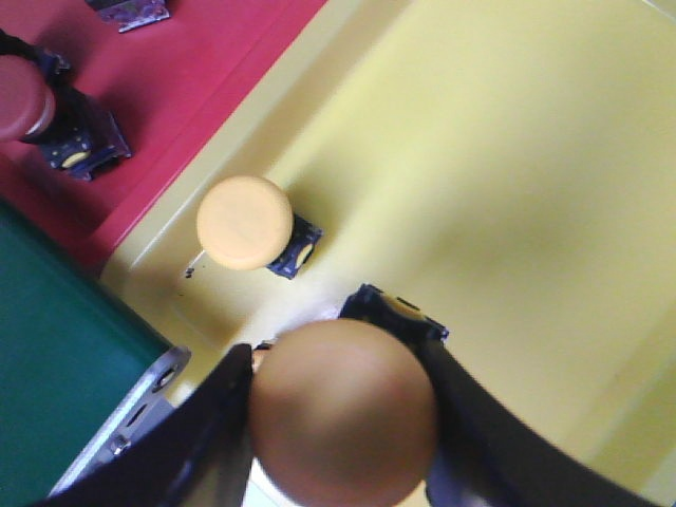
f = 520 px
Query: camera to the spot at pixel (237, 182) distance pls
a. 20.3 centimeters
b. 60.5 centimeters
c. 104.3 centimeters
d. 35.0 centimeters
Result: a. 20.3 centimeters
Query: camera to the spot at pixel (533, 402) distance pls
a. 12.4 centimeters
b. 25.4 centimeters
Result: b. 25.4 centimeters
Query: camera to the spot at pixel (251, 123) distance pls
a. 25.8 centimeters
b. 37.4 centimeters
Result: a. 25.8 centimeters
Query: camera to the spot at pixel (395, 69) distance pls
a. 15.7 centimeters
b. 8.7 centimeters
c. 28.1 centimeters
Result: c. 28.1 centimeters
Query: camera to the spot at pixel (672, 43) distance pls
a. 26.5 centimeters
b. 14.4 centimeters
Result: a. 26.5 centimeters
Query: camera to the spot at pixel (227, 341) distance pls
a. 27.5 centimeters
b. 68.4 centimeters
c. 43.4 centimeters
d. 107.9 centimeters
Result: a. 27.5 centimeters
